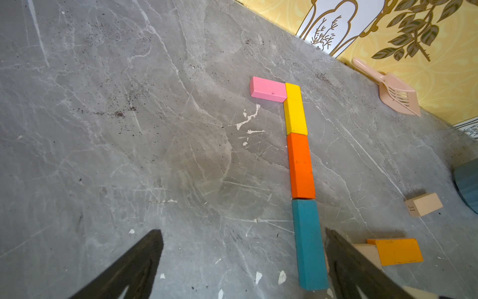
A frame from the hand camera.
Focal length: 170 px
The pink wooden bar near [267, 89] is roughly 3.2 centimeters across.
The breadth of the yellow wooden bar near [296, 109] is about 3.3 centimeters.
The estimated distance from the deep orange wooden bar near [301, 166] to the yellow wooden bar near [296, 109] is 9.1 centimeters.
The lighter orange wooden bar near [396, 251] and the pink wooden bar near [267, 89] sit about 28.7 centimeters from each other.
